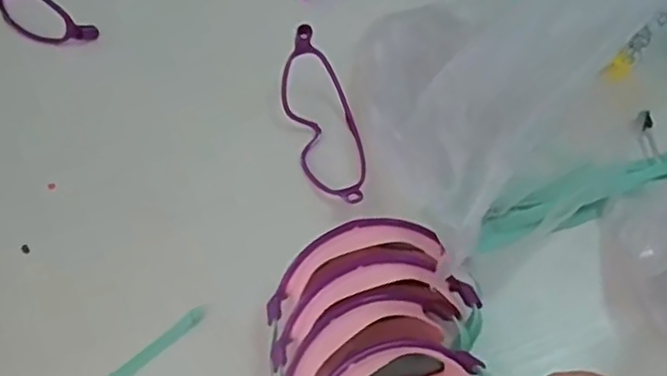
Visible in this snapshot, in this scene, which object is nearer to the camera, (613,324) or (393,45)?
(613,324)

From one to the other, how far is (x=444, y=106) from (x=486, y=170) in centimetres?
5.5

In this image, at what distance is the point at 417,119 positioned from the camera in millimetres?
510

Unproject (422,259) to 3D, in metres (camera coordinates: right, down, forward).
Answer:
(0.064, 0.052, 0.493)

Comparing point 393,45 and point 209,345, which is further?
point 393,45

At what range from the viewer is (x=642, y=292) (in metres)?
0.518

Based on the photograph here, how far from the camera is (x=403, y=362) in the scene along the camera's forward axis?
493 mm

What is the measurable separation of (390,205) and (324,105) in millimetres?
120

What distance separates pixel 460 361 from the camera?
0.485m

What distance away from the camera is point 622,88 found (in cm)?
60.5

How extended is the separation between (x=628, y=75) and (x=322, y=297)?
0.339m

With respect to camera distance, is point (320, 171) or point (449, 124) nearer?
point (449, 124)

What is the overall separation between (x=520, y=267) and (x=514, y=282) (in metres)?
0.013

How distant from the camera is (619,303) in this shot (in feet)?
1.740

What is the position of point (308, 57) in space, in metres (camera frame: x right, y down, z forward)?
(-0.023, -0.116, 0.611)

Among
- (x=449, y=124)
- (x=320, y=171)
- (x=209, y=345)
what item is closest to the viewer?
(x=449, y=124)

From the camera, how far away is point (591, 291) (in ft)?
1.773

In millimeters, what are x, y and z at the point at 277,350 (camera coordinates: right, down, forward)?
(-41, 119, 502)

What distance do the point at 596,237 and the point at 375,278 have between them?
188 millimetres

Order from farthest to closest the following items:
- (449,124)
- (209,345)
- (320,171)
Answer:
1. (320,171)
2. (209,345)
3. (449,124)

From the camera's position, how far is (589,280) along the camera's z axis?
54.1cm

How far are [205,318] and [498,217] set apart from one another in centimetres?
25.1

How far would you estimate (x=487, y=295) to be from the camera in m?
0.555
